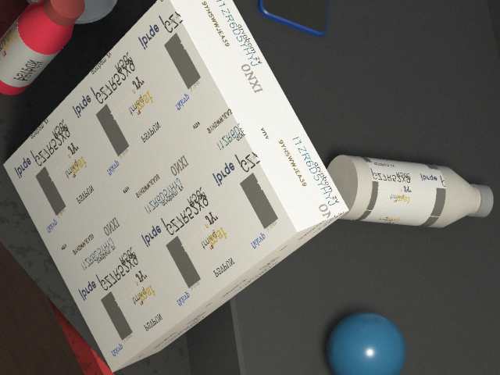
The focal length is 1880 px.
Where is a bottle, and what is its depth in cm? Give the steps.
Pixel: (406, 192)
Opposite edges: (406, 224), (412, 162)
Span in pixels = sqrt((412 - 406)^2 + (224 - 162)^2) = 62 px
Actual span ≈ 5.5 cm
Distance = focal length * actual span / span in pixels = 1880 * 5.5 / 62 = 166.8 cm
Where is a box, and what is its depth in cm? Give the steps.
Pixel: (172, 178)
Opposite edges: (102, 59), (233, 296)
Span in pixels = sqrt((233 - 102)^2 + (296 - 59)^2) = 271 px
Actual span ≈ 20.1 cm
Distance = focal length * actual span / span in pixels = 1880 * 20.1 / 271 = 139.4 cm
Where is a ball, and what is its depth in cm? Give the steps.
Pixel: (366, 346)
Opposite edges: (327, 343), (405, 343)
Span in pixels = 405 - 327 = 78 px
Actual span ≈ 6.4 cm
Distance = focal length * actual span / span in pixels = 1880 * 6.4 / 78 = 154.3 cm
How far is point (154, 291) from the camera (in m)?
1.41
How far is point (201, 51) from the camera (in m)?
1.29
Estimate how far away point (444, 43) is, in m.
1.82
